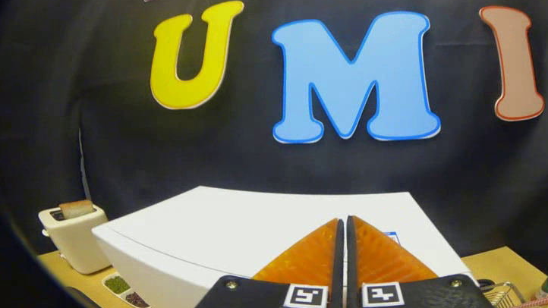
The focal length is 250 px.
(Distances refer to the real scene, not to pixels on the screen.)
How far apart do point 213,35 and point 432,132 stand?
56.6 cm

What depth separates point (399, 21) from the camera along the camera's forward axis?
1.246ft

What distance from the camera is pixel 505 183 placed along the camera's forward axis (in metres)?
0.343

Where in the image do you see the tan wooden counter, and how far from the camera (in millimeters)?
(509, 266), 309 millimeters

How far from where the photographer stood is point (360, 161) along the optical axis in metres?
0.452

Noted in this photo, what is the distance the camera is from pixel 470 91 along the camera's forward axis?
346mm

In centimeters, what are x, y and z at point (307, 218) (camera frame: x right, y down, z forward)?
(3.9, 9.8, 31.9)

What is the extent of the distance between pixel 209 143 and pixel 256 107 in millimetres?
156

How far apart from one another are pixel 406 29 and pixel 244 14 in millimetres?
383

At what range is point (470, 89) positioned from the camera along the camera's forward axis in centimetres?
34.5

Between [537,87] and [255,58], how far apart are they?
63.6 centimetres

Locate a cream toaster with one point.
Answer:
[74,236]

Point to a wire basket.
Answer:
(505,296)

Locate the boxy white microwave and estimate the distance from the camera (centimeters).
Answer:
[247,231], 28.7 centimeters

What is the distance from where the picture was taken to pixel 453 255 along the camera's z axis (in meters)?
0.165

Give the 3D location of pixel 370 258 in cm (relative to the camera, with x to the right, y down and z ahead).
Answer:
(4.0, 5.8, 10.1)

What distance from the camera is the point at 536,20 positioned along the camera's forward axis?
229 mm

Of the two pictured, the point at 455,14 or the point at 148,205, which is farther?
the point at 148,205

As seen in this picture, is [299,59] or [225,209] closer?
[225,209]

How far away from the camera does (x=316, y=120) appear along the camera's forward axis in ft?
1.559

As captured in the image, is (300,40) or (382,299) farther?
(300,40)
